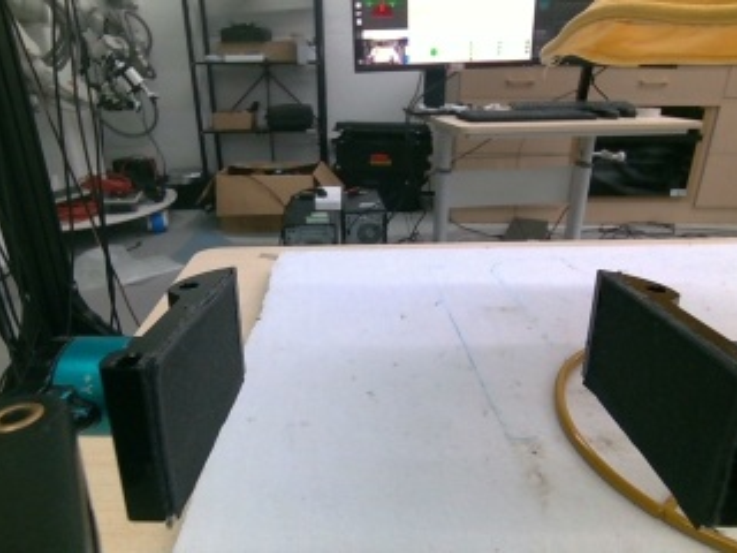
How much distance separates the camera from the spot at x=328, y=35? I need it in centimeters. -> About 290.6 cm from the camera.
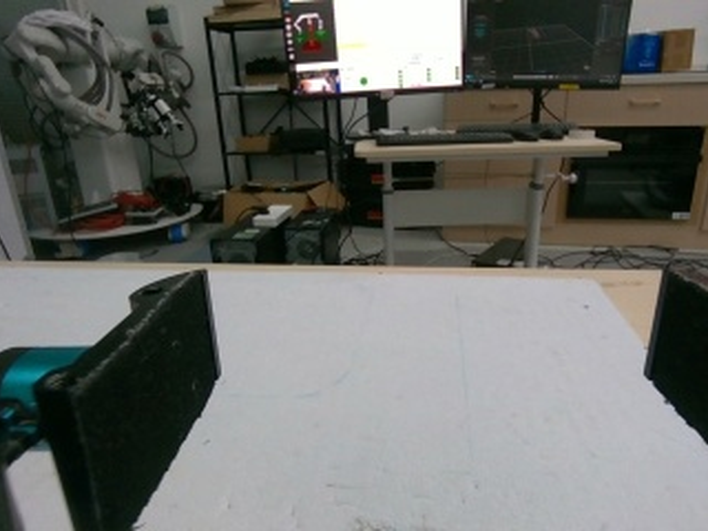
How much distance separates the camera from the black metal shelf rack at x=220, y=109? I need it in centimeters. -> About 299.6 cm from the camera.
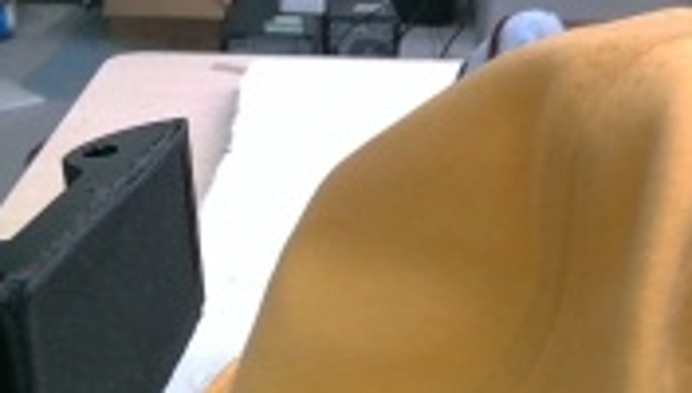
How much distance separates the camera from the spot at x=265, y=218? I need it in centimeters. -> About 33.8 cm from the camera.
